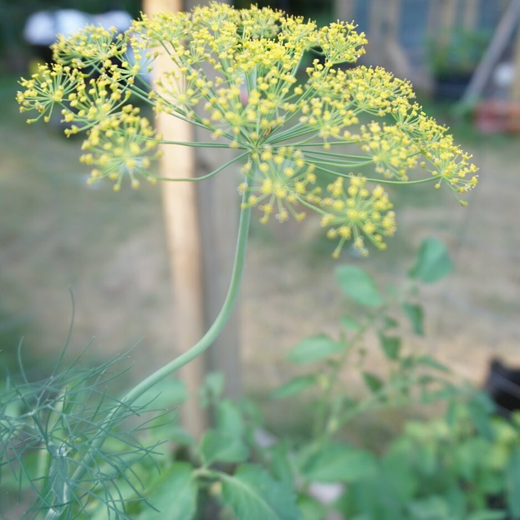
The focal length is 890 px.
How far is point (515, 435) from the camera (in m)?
1.332
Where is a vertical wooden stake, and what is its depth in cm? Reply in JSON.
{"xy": [178, 196], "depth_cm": 135.2}
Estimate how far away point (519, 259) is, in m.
2.596
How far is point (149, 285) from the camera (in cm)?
241.6
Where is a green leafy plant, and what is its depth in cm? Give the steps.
Pixel: (456, 52)
Endpoints: (429, 65), (488, 37)
Apparent span = √((488 - 429)² + (65 - 37)²) = 65 px
Real span ≈ 33.5 cm
Depth = focal length · real span / apparent span = 890 · 33.5 / 65 = 458.7 cm
